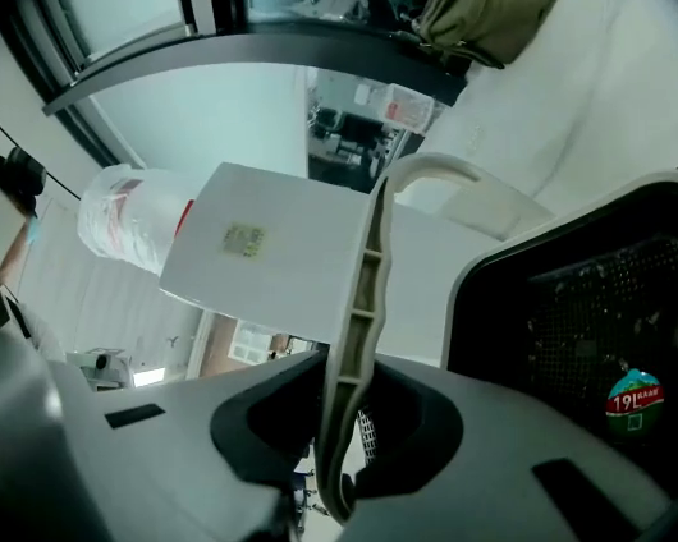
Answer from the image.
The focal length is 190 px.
Can you estimate how far the ribbed white handle near x=362, y=307 is from the point at x=284, y=375 in m? No need to be exact. Use a full sentence.
=> From the point at x=284, y=375 to the ribbed white handle near x=362, y=307 it is 0.05 m.
The ribbed white handle near x=362, y=307 is how far from the camera in m? No need to be exact. Use a full sentence.
=> In camera coordinates, the ribbed white handle near x=362, y=307 has a depth of 0.10 m.
Depth estimate for the point at x=285, y=267, please. Measure in m. No need to be exact. Use a full sentence.
=> Seen from the camera, the point at x=285, y=267 lies at a depth of 0.29 m.
